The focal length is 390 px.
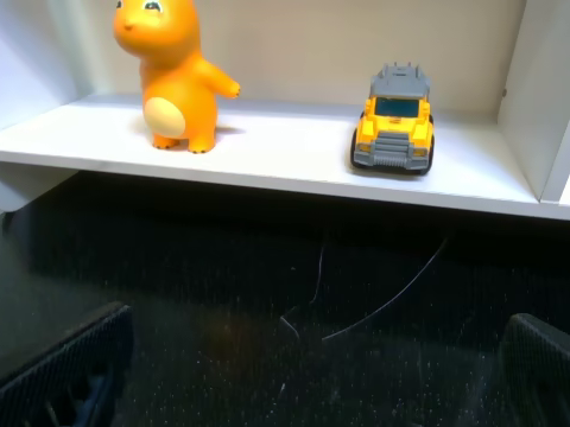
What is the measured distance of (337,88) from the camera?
45.5 centimetres

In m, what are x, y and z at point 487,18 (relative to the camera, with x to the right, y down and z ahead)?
(0.202, -0.195, 0.373)

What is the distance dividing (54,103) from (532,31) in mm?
535

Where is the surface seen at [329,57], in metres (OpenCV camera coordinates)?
(0.052, -0.179, 0.438)

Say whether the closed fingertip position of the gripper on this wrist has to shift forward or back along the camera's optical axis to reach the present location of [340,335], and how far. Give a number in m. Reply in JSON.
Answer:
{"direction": "forward", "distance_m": 0.191}

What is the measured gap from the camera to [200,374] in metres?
0.265

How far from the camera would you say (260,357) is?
0.274 m

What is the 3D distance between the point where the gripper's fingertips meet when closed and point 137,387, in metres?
0.208

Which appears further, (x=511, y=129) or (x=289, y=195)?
(x=289, y=195)

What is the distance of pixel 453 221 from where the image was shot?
1.315ft

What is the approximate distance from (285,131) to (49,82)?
31.7 cm

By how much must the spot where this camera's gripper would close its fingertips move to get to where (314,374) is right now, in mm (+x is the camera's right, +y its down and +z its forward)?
(17, 73, 164)

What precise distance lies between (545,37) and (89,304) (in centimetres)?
42.6

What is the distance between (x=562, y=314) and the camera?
292 millimetres

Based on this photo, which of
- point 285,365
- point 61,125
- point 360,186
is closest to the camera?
point 285,365

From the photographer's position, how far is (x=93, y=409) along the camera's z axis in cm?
9.3

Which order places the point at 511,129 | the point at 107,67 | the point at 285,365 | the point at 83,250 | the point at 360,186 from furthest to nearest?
the point at 107,67
the point at 83,250
the point at 511,129
the point at 360,186
the point at 285,365

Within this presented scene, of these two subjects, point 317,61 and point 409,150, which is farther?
point 317,61

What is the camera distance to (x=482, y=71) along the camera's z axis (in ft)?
1.316

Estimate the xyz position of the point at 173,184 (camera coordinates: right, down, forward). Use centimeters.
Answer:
(-14.2, -3.8, 50.1)

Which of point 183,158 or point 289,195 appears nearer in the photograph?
point 183,158

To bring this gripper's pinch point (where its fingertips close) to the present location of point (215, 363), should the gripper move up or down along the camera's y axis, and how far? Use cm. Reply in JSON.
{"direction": "down", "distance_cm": 7.0}

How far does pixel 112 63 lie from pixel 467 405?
0.559 metres

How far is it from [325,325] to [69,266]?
0.252 metres

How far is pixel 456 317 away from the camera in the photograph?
11.62 inches

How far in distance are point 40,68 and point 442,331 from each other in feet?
1.727

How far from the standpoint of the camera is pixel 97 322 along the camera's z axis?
0.310ft
